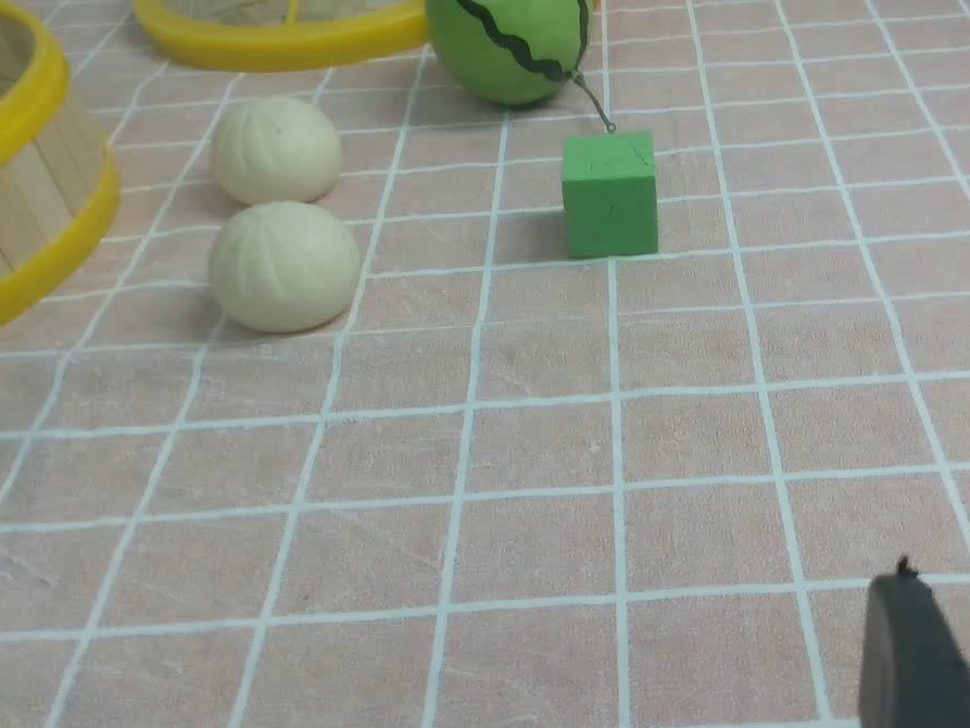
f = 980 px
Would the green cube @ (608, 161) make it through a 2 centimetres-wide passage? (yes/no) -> no
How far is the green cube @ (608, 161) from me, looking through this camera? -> approx. 374 millimetres
